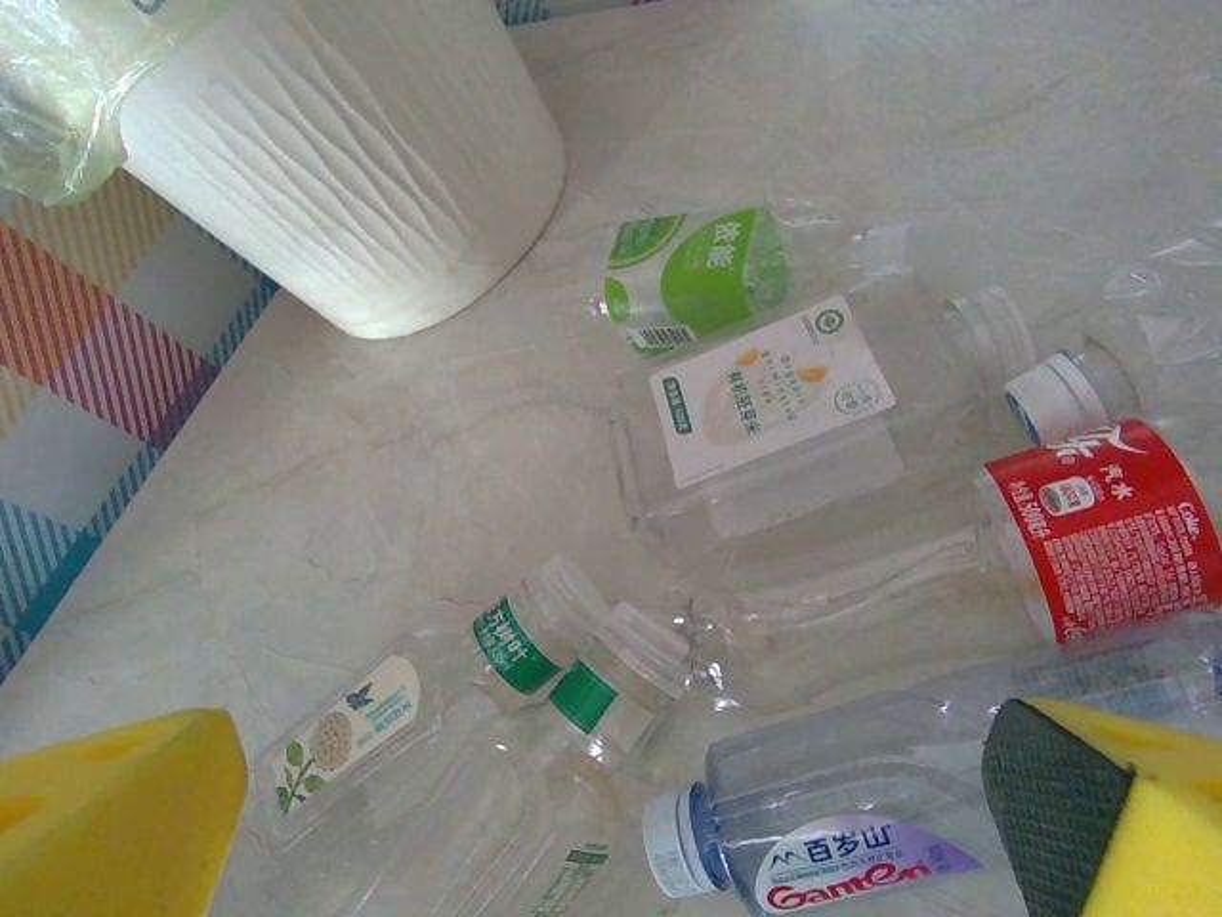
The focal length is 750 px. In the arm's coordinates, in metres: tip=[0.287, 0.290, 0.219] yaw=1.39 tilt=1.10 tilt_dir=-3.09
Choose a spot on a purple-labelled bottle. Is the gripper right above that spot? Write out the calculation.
Purple-labelled bottle: at (860, 841)
Where the gripper would land: (846, 863)
Offset right in the image: about 0.005 m
Offset up in the image: about 0.005 m
Image right, in the arm's axes = (cos(yaw), sin(yaw)) = (cos(1.39), sin(1.39)) = (0.180, 0.984)
Image up, in the arm's axes = (-sin(yaw), cos(yaw)) = (-0.984, 0.180)
Move = offset right * image right + offset up * image up = 0.005 * (0.180, 0.984) + 0.005 * (-0.984, 0.180) = (-0.004, 0.006) m
Target = tip + move = (0.287, 0.290) + (-0.004, 0.006) = (0.283, 0.296) m
Length of the move = sqrt((-0.004)^2 + 0.006^2) = 0.007 m
Lined up (within 0.02 m)? 0.007 < 0.02, so yes
